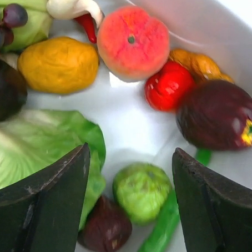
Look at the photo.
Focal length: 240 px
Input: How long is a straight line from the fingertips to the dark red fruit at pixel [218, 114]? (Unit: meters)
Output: 0.100
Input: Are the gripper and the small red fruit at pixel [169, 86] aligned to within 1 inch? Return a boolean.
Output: False
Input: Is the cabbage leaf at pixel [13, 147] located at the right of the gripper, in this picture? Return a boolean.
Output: False
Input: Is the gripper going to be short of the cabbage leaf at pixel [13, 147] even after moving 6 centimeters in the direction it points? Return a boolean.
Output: False
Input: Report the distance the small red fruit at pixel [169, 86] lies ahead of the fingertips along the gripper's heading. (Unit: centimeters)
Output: 11.5
